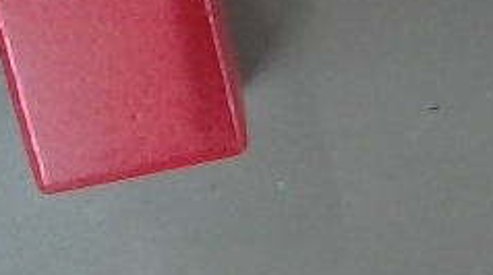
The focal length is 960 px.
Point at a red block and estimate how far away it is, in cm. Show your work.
Pixel: (121, 56)
Endpoints: (7, 83), (228, 35)
Size in the image = √((228 - 7)² + (83 - 35)²) = 226 px
Physical size ≈ 4.9 cm
Distance from the camera = focal length × physical size / size in the image = 960 × 4.9 / 226 = 20.8 cm
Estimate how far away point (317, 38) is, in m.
0.259
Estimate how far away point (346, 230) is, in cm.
27.1
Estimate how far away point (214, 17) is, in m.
0.207
